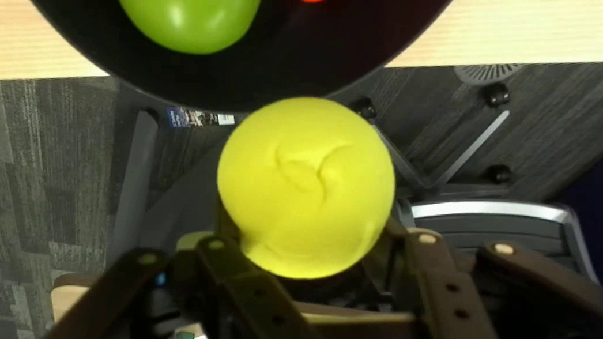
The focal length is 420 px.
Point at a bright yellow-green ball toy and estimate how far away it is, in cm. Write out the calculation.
Position in the image: (305, 170)
Endpoints: (275, 103), (343, 269)
Size in pixels = √((343 - 275)² + (269 - 103)²) = 179 px
Actual size ≈ 6.4 cm
Depth = focal length · actual size / size in pixels = 420 · 6.4 / 179 = 15.0 cm
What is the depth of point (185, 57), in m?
0.205
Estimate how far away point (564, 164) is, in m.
1.496
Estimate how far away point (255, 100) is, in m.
0.199
